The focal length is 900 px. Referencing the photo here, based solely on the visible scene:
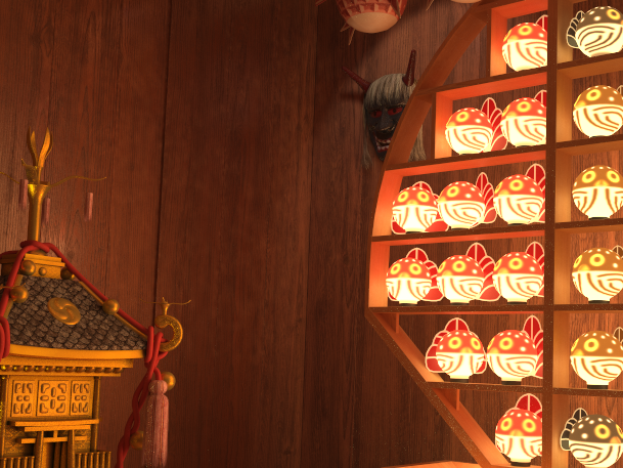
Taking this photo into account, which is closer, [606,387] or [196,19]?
[606,387]

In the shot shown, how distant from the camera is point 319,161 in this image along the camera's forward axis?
12.6ft

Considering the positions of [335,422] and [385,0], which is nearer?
[385,0]

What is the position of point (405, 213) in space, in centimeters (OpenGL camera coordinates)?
(29, 6, -274)

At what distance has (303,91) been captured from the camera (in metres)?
3.84

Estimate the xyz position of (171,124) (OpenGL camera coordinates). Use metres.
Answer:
(-0.50, 0.39, -3.26)

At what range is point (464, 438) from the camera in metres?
2.51

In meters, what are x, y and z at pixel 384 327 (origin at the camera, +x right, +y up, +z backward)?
(0.22, -0.28, -2.74)

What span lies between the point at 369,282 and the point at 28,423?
3.61 ft

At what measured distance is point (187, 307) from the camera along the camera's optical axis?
3.27m

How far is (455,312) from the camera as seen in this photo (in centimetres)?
263

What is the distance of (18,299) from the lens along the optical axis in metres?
2.21

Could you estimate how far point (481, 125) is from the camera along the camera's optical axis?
2.65m

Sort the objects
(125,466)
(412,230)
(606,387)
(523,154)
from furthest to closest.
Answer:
(125,466) → (412,230) → (523,154) → (606,387)

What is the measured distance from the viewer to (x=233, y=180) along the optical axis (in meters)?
3.49

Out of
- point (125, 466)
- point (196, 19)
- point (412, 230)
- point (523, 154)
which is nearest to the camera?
point (523, 154)

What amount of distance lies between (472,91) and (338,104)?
1164 millimetres

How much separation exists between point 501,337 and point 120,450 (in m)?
1.09

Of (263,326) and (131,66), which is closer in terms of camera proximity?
(131,66)

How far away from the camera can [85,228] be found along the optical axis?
2957 mm

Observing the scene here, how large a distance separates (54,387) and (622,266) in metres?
1.50

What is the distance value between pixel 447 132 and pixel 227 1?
126 cm

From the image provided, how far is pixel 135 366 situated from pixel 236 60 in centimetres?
125
